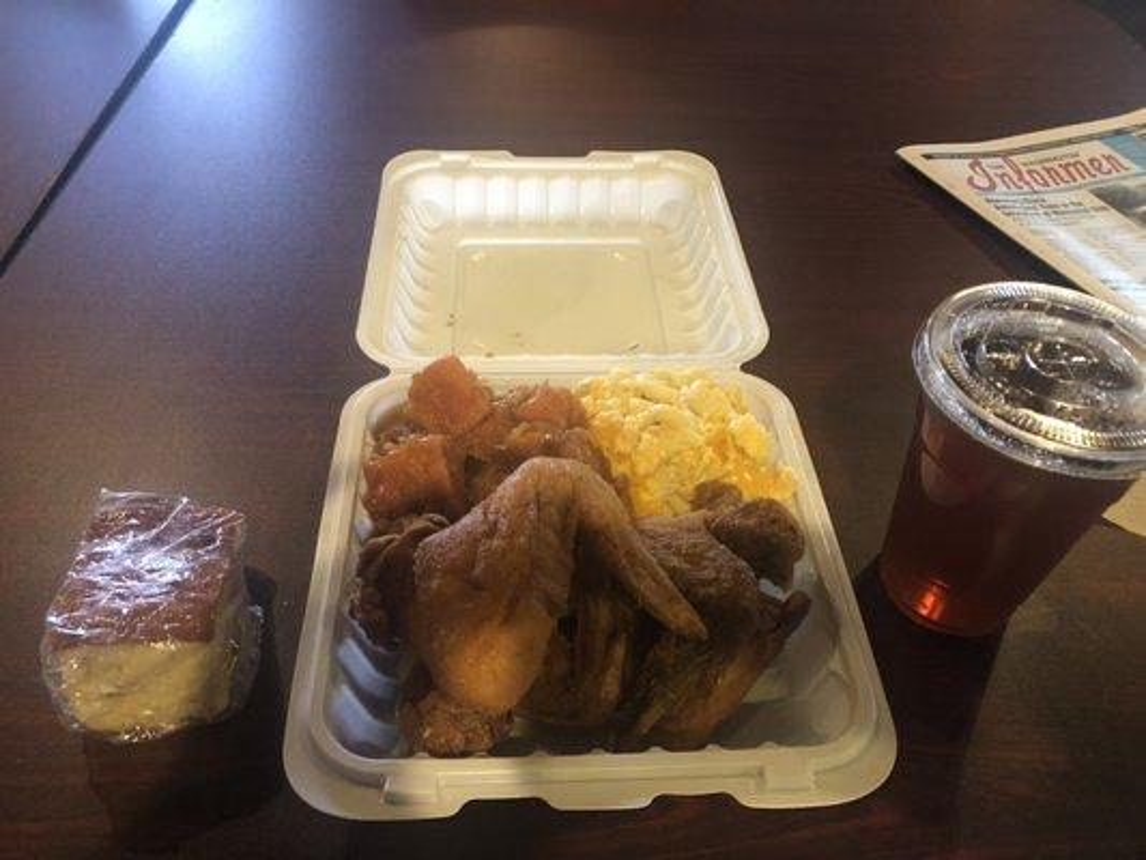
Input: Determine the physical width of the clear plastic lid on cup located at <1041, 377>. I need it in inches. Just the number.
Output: 3.3
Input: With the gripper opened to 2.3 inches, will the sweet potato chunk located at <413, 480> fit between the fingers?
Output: yes
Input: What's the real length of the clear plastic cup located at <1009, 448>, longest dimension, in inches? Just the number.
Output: 5.0
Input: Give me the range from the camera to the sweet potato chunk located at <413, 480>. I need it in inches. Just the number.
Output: 18.3
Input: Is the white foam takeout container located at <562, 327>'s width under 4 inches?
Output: no
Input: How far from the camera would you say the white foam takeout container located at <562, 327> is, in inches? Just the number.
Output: 25.4
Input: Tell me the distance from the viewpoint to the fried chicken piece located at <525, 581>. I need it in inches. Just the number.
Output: 15.4
